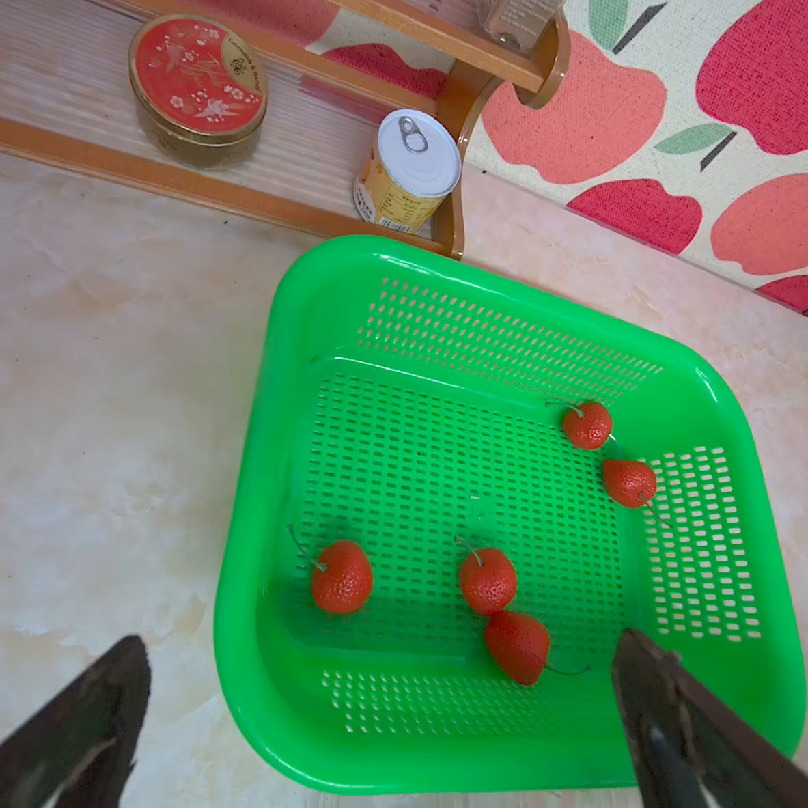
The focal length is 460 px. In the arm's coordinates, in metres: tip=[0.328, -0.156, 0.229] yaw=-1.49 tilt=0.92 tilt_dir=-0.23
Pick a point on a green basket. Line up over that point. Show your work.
Green basket: pixel (408, 446)
Where the gripper would land: (246, 616)
Gap right in the image: about 0.107 m
Gap up in the image: about 0.110 m
Image right, in the arm's axes = (cos(yaw), sin(yaw)) = (cos(-1.49), sin(-1.49)) = (0.081, -0.997)
Image up, in the arm's axes = (-sin(yaw), cos(yaw)) = (0.997, 0.081)
Move = gap right * image right + gap up * image up = 0.107 * (0.081, -0.997) + 0.110 * (0.997, 0.081) = (0.118, -0.098) m
Target = tip + move = (0.328, -0.156) + (0.118, -0.098) = (0.446, -0.254) m
Length of the move = sqrt(0.118^2 + (-0.098)^2) = 0.153 m
Lined up before moving (within 0.02 m)? 0.153 >= 0.02, so no
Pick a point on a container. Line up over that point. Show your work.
Container: pixel (194, 67)
Where the gripper would land: (246, 616)
Gap right in the image: about -0.081 m
Gap up in the image: about 0.351 m
Image right, in the arm's axes = (cos(yaw), sin(yaw)) = (cos(-1.49), sin(-1.49)) = (0.081, -0.997)
Image up, in the arm's axes = (-sin(yaw), cos(yaw)) = (0.997, 0.081)
Move = gap right * image right + gap up * image up = -0.081 * (0.081, -0.997) + 0.351 * (0.997, 0.081) = (0.343, 0.109) m
Target = tip + move = (0.328, -0.156) + (0.343, 0.109) = (0.671, -0.047) m
Length of the move = sqrt(0.343^2 + 0.109^2) = 0.360 m
Lined up before moving (within 0.02 m)? 0.360 >= 0.02, so no
